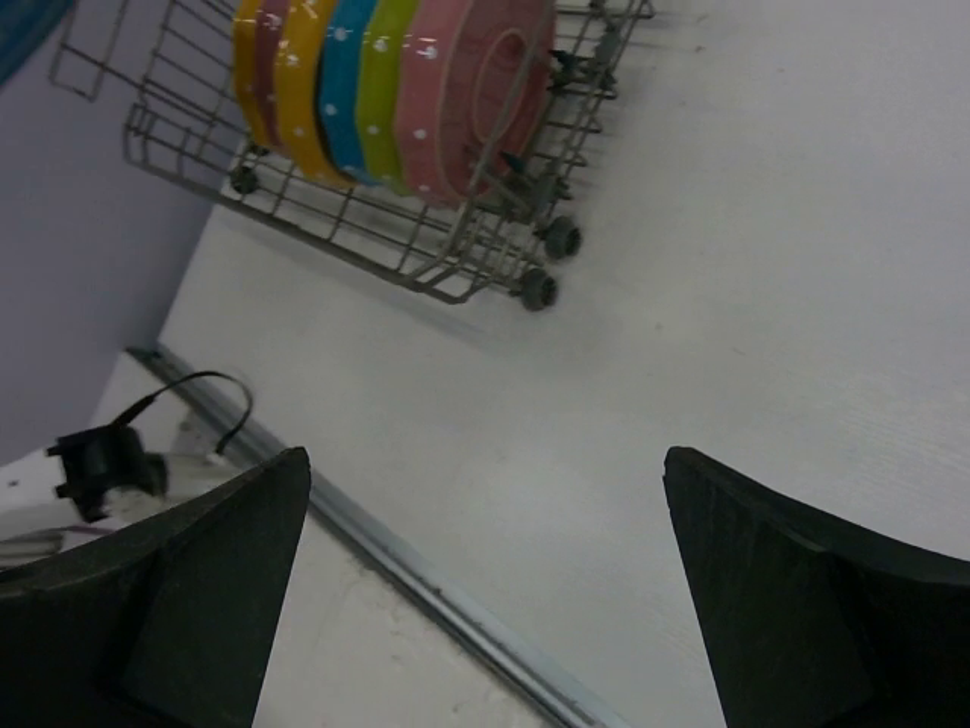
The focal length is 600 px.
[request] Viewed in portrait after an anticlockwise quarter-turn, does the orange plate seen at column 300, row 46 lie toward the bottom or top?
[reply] Bottom
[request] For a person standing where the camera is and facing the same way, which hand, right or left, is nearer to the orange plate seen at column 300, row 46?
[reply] Left
